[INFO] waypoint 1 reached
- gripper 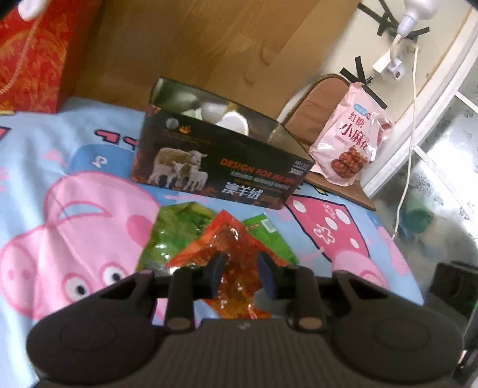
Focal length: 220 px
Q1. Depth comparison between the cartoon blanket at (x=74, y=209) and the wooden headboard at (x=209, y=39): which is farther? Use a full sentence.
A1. Comparing the wooden headboard at (x=209, y=39) and the cartoon blanket at (x=74, y=209), the more distant object is the wooden headboard.

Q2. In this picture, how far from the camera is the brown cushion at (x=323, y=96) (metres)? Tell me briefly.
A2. The brown cushion at (x=323, y=96) sits 0.436 m from the camera.

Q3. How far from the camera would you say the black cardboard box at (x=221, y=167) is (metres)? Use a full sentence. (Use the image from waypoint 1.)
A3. The black cardboard box at (x=221, y=167) lies at roughly 0.226 m from the camera.

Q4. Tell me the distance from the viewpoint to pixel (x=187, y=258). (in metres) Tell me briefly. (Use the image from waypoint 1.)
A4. From the lens, pixel (x=187, y=258) is about 0.166 m away.

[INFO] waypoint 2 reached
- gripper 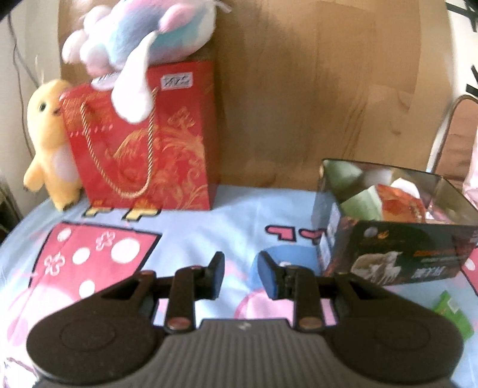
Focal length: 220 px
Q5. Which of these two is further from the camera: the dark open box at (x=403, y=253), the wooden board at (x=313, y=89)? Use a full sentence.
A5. Between the wooden board at (x=313, y=89) and the dark open box at (x=403, y=253), the one that lies farther from the camera is the wooden board.

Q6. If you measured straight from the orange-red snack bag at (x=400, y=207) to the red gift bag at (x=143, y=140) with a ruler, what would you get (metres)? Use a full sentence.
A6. The direct distance between the orange-red snack bag at (x=400, y=207) and the red gift bag at (x=143, y=140) works out to 0.303 m.

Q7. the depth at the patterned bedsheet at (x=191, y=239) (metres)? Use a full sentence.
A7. The distance between the lens and the patterned bedsheet at (x=191, y=239) is 0.254 m.

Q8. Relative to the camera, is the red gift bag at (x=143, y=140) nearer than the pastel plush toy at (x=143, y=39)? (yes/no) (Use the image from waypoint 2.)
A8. no

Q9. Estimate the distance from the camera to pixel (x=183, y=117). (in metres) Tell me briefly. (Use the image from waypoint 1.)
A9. From the lens, pixel (x=183, y=117) is about 0.176 m away.

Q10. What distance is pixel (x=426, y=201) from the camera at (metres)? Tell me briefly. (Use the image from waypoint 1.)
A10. Pixel (x=426, y=201) appears at a camera distance of 0.537 m.

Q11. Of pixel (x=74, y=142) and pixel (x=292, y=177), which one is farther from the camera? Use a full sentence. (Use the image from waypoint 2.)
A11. Depth comparison of pixel (x=292, y=177) and pixel (x=74, y=142): the farther is pixel (x=292, y=177).

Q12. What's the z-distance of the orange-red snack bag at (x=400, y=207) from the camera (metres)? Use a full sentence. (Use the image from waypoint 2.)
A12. By my estimate, the orange-red snack bag at (x=400, y=207) is 0.202 m from the camera.

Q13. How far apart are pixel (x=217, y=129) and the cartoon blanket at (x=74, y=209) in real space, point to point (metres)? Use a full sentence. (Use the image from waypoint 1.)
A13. Taking depth into account, pixel (x=217, y=129) and the cartoon blanket at (x=74, y=209) are 0.146 m apart.

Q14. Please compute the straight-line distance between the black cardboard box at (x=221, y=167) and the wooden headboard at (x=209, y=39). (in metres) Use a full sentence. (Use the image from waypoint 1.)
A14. The distance of the black cardboard box at (x=221, y=167) from the wooden headboard at (x=209, y=39) is about 0.253 m.

